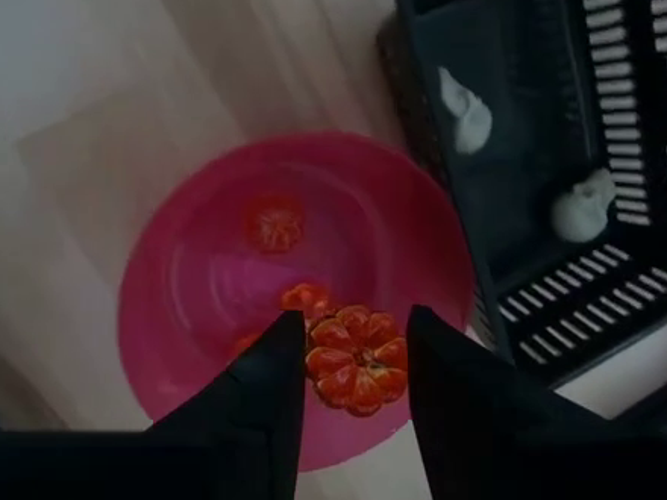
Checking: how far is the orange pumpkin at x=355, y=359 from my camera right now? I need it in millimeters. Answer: 101mm from the camera.
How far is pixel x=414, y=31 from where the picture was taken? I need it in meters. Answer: 0.134m, roughly.
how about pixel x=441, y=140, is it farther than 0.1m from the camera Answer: Yes.
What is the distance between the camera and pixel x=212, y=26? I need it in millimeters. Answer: It's 166mm away.
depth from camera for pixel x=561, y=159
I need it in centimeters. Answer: Roughly 22.8cm.
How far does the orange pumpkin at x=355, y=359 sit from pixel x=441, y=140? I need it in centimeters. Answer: Roughly 8.0cm.
